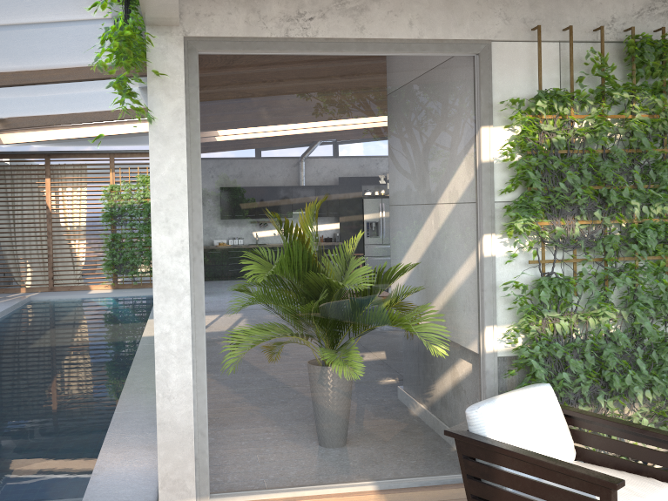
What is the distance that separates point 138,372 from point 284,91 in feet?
15.6

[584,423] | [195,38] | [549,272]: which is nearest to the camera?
[584,423]

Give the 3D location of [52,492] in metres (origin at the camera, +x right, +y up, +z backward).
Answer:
(-1.78, -1.53, -4.89)

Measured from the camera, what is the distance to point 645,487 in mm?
3498

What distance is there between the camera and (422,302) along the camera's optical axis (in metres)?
4.66

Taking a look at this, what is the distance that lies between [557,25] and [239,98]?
6.50 ft

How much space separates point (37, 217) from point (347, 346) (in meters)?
14.6

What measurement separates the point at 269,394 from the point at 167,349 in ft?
2.13

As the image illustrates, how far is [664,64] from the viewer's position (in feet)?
15.5

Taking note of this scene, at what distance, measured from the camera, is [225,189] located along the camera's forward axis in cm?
441

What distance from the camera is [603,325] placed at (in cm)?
460

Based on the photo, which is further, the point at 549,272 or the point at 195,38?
the point at 549,272

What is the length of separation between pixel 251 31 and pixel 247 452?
2.42 metres

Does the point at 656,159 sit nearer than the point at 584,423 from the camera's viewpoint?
No

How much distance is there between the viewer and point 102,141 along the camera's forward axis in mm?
17122

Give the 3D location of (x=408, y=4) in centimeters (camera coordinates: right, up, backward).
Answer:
(44, 144, -450)

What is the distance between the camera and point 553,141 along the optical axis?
180 inches

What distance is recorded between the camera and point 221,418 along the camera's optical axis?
447 cm

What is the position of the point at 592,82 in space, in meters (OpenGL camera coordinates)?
(1.59, 1.04, -4.78)

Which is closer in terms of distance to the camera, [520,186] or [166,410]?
[166,410]

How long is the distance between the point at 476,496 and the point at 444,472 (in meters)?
1.23

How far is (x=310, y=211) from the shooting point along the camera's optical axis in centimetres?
451

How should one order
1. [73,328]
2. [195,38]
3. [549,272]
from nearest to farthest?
[195,38]
[549,272]
[73,328]
